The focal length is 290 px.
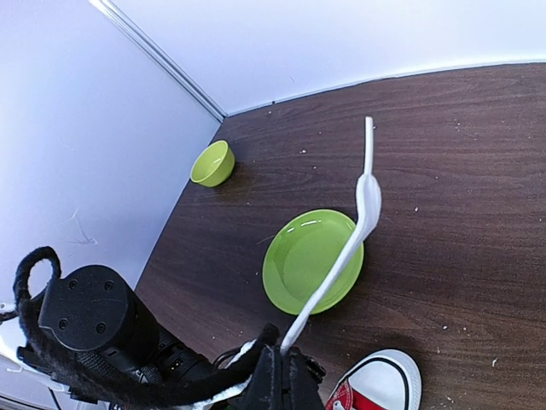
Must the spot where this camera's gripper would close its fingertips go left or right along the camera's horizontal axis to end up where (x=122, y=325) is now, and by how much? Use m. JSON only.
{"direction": "left", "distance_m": 0.085}

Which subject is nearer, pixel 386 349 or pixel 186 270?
pixel 386 349

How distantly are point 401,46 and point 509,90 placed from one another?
21.5 cm

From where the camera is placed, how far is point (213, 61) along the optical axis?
68.0cm

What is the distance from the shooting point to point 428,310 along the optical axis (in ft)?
0.87

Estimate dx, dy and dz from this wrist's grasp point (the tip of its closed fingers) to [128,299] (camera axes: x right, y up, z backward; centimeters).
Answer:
(-8.6, 0.0, -5.0)

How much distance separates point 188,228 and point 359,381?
492 mm

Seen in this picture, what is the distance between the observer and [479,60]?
38.4 cm

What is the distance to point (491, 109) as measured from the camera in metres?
0.33

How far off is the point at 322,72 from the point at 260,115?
196 mm

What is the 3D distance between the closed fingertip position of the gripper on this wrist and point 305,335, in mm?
269

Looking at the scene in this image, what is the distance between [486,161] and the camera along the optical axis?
0.30 m

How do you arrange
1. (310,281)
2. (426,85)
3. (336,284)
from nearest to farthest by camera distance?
1. (336,284)
2. (310,281)
3. (426,85)

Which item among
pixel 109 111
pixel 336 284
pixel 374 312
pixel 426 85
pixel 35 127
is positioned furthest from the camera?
pixel 109 111

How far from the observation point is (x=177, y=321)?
483 millimetres

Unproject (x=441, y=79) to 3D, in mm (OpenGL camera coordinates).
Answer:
(287, 217, -419)

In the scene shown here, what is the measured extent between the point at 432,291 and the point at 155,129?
740mm

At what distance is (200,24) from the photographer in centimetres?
57.5

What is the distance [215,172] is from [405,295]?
0.43 m

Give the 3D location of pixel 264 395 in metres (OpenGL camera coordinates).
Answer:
(-0.003, -0.049, -0.063)

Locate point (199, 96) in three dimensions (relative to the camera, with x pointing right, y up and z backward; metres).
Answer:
(-0.234, 0.321, -0.808)

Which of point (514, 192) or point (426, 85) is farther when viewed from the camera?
point (426, 85)

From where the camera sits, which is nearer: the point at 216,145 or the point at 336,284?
the point at 336,284

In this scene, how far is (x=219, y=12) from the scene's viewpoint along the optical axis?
0.53 metres

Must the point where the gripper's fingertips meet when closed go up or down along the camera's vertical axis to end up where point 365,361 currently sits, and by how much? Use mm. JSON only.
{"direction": "down", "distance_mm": 97}

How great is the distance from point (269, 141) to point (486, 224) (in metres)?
0.46

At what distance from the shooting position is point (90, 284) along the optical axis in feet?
0.48
